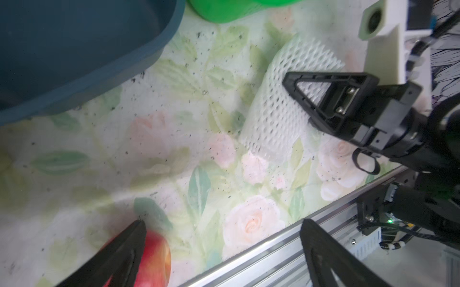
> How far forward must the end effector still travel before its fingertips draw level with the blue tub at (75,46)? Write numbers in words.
nine centimetres
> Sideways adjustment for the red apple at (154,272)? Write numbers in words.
six centimetres left
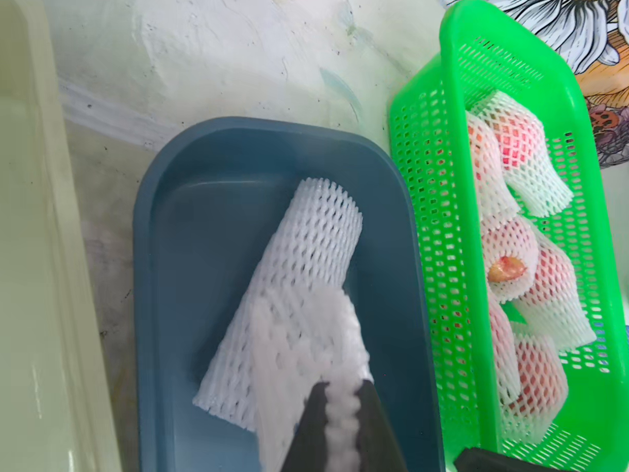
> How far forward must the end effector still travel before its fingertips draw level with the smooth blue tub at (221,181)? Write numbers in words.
fourteen centimetres
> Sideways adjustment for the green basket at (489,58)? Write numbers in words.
thirteen centimetres right
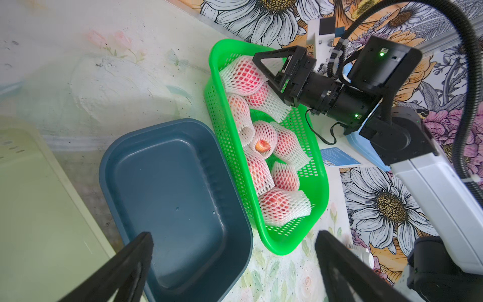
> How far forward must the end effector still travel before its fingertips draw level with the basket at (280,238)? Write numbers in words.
fourteen centimetres
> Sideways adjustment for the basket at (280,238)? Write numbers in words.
eight centimetres right
